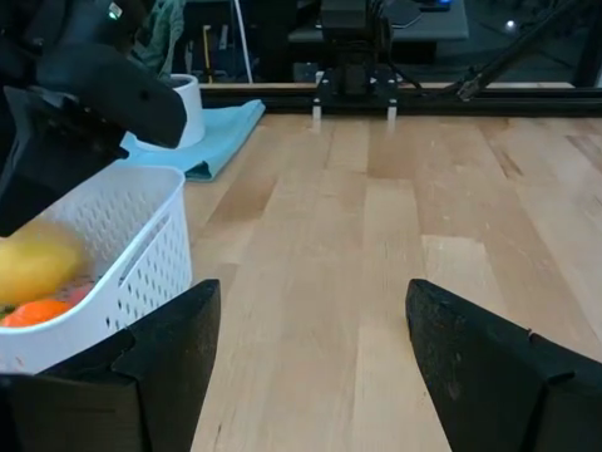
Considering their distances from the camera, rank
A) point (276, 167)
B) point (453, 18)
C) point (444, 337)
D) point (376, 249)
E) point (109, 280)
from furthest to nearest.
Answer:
point (453, 18) → point (276, 167) → point (376, 249) → point (109, 280) → point (444, 337)

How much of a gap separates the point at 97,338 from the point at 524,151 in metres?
0.48

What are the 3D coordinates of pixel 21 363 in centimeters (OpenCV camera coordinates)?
(-11.3, 5.5, 15.6)

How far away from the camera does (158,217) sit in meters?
0.21

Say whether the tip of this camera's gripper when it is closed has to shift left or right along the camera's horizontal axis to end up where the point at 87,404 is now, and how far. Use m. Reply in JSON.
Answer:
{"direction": "left", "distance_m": 0.029}

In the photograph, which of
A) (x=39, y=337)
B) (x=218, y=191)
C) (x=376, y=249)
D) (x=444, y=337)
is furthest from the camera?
(x=218, y=191)

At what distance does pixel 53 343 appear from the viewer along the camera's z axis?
0.502ft

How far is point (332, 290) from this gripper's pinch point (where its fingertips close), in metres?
0.18

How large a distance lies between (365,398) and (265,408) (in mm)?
53

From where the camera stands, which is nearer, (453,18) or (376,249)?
(376,249)

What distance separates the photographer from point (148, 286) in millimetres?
211

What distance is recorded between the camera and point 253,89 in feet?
2.19

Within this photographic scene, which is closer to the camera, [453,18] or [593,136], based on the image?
[593,136]

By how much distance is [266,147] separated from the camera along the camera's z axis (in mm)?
509

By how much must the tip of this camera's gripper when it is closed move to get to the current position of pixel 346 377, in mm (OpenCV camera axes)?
(21, 63, 114)

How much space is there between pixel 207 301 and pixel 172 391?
23 millimetres

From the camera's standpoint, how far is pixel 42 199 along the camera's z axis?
0.676ft

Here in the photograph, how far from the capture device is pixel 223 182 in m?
0.43

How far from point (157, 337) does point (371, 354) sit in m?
0.19

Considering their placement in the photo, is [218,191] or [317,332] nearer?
[317,332]

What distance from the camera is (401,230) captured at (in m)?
0.35

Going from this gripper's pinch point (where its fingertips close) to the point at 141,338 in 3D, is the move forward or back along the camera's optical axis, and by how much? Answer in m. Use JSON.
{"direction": "back", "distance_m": 0.039}

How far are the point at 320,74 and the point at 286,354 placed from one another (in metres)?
0.61

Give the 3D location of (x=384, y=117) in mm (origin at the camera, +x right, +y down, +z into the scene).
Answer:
(118, -155, 587)

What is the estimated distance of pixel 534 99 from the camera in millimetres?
578

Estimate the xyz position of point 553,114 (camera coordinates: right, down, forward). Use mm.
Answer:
(343, -151, 569)

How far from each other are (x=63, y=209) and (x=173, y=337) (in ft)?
0.90
